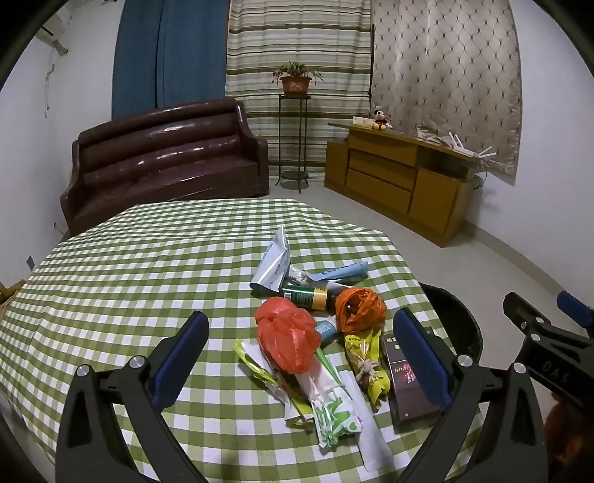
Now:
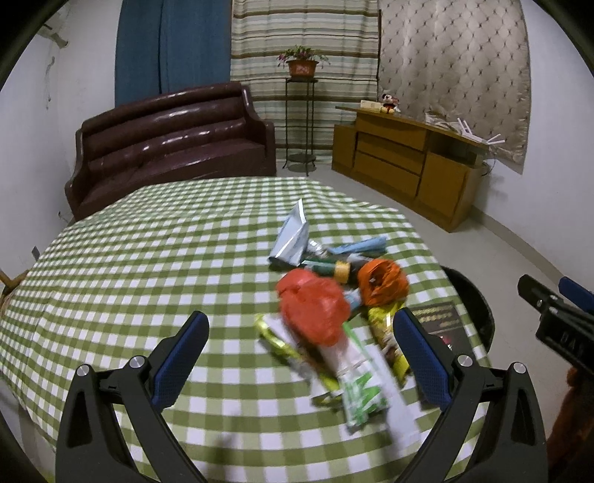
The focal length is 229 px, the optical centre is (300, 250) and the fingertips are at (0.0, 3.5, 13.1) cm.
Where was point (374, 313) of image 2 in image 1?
[349, 340]
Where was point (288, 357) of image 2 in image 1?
[265, 381]
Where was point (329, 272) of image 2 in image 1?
[308, 299]
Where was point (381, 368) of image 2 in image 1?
[354, 393]
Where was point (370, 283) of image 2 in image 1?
[346, 311]
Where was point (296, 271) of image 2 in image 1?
[274, 299]
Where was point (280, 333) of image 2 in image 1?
[257, 359]
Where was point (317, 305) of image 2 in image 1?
[287, 336]
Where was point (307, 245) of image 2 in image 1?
[288, 271]
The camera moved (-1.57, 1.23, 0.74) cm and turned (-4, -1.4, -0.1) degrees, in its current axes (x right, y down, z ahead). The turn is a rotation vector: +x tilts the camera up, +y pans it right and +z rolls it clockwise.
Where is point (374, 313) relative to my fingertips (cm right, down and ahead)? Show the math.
Same point in image 1: (349, 340)
Lens distortion: small
Without the rotation = (349, 340) rotated by (4, 1.4, 0.1) degrees = (353, 323)
Disparity in x = 353 - 374 = -21 px
Pixels from centre = 353 - 300 = 53 px
Depth = (focal length × move right - pixels from centre × move ahead) / disparity = (229 × (-1.57) - 53 × 0.74) / (-21) = (-359.53 - 39.22) / (-21) = -398.75 / (-21) = 19.0 cm
Right of the camera ≈ 6.5 cm
Down from the camera ≈ 5.6 cm
From the fingertips = (right, down, depth) - fingertips = (6.5, 5.6, 19.0) - (0.0, 3.5, 13.1) = (6.5, 2.1, 5.9) cm
Is that point where the fingertips would close? no
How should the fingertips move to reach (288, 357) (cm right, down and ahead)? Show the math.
Same point in image 1: (265, 381)
Lens distortion: too large to triangulate
Depth ≈ 16.3 cm
Right of the camera ≈ -1.0 cm
Down from the camera ≈ 8.3 cm
From the fingertips = (right, down, depth) - fingertips = (-1.0, 8.3, 16.3) - (0.0, 3.5, 13.1) = (-1.0, 4.8, 3.2) cm
Is that point where the fingertips would close? no
